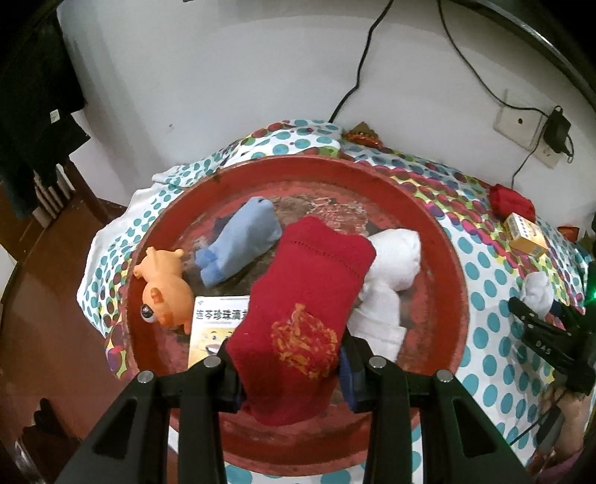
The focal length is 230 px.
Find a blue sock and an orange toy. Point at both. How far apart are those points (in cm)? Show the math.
Blue sock: pixel (253, 229), depth ≈ 19.6 cm
Orange toy: pixel (168, 299), depth ≈ 15.5 cm
Gap in the image plane ≈ 8.3 cm
Depth gap = 19.6 - 15.5 = 4.1 cm
Straight-line distance = sqrt(gap in the image plane^2 + depth gap^2) = sqrt(8.3^2 + 4.1^2) = 9.3 cm
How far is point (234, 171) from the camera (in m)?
0.262
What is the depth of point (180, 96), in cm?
40.4
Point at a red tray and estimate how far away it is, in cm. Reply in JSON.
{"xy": [348, 195], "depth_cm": 27.7}
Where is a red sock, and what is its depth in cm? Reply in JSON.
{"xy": [284, 348], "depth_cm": 8.2}
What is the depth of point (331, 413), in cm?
14.7
